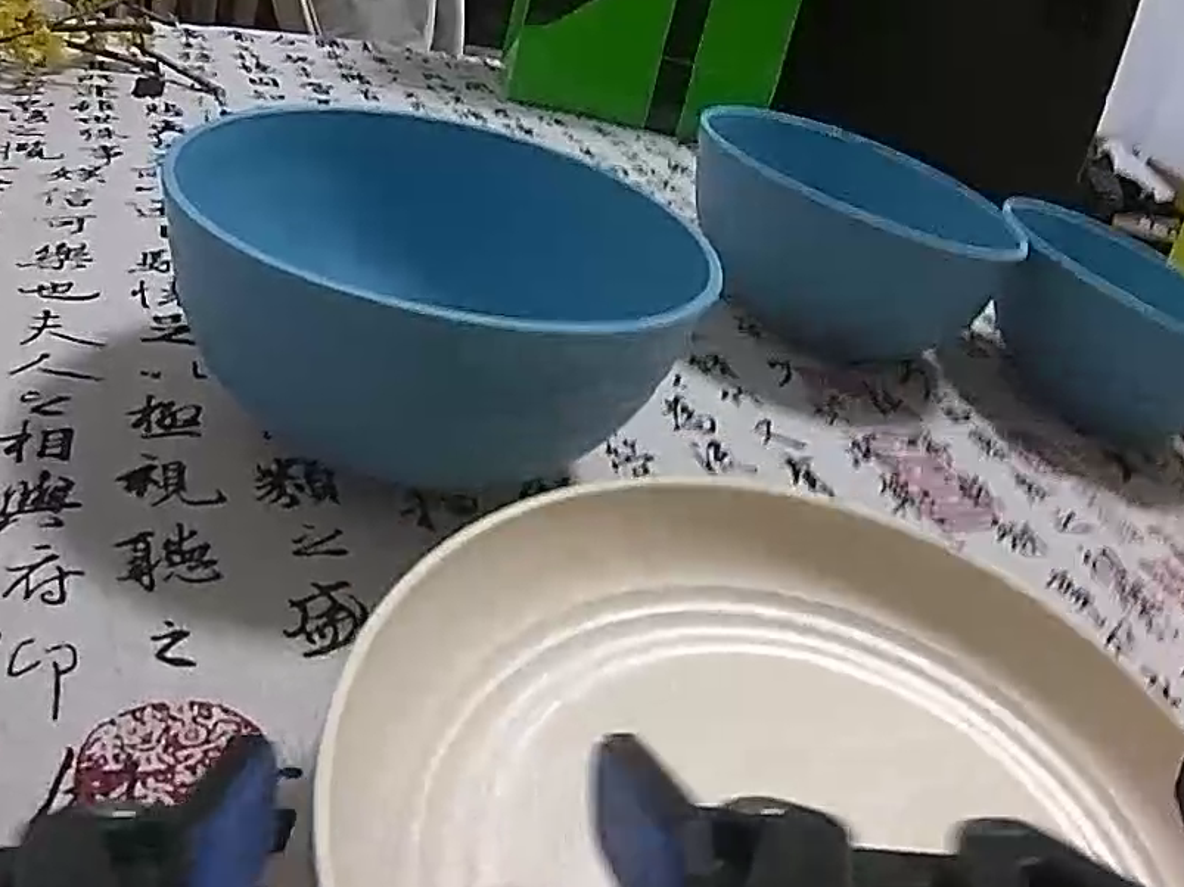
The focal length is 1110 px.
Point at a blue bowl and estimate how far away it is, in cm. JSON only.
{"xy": [394, 367], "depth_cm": 24.1}
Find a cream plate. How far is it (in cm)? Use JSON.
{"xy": [796, 647], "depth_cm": 23.5}
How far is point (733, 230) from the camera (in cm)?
42.5
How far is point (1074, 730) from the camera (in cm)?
22.4
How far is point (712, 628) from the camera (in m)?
0.232
